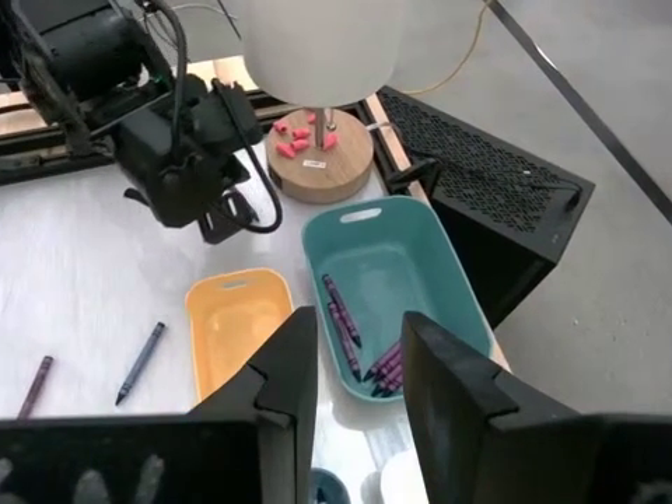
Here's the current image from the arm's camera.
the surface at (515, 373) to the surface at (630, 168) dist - 104.4cm
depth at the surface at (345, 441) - 44.8cm
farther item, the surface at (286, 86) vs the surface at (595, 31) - The surface at (595, 31)
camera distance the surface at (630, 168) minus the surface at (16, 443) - 180.0cm
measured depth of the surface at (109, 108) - 33.0cm
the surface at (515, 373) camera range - 138.0cm
